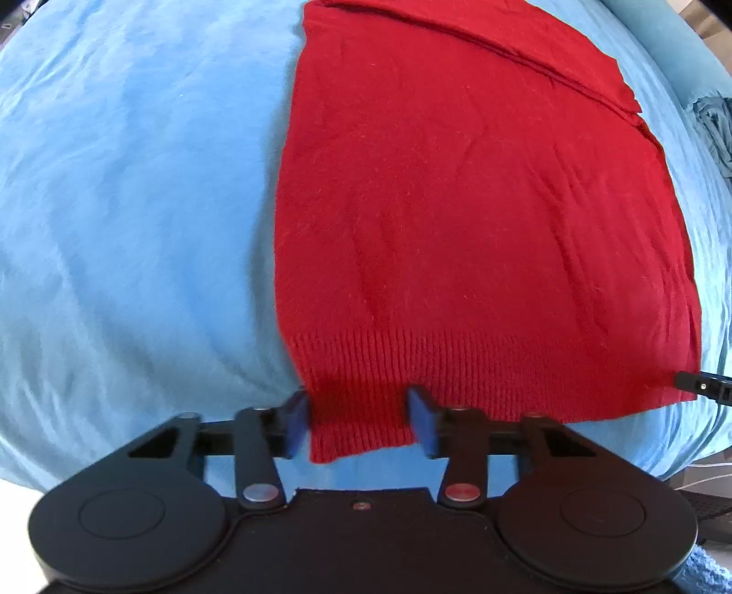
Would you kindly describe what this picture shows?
A red knitted garment with a ribbed edge lies spread on a light blue fabric surface, with a black two-fingered gripper positioned at its lower edge and another dark gripper tip at its right corner.
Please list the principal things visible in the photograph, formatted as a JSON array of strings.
["red knitted garment", "light blue fabric surface", "black gripper with two fingers", "dark gripper tip at the right edge", "white cable"]
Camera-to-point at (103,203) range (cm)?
15.0 cm
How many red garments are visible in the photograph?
One red garment.
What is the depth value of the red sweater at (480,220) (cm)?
19.4 cm
